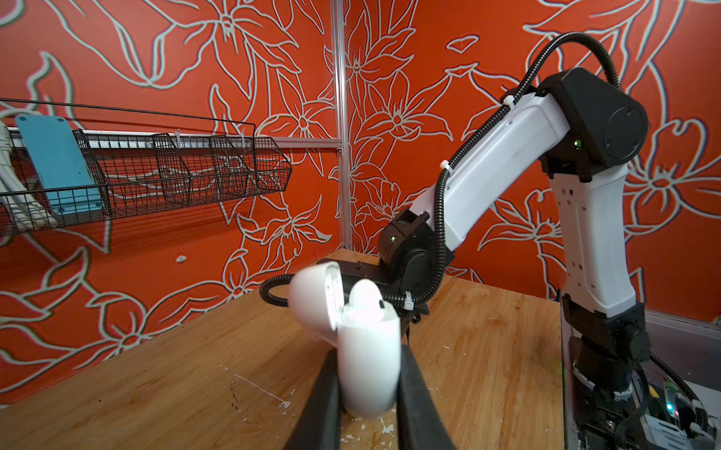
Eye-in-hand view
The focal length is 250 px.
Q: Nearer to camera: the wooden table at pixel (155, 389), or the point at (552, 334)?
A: The wooden table at pixel (155, 389)
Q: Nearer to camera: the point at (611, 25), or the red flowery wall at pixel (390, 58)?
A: The point at (611, 25)
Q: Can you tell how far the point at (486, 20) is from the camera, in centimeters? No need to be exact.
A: 66 cm
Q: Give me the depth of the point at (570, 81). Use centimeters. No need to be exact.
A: 25 cm
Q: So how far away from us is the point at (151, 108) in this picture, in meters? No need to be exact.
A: 0.52 m
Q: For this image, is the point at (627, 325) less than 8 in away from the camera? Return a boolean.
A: False
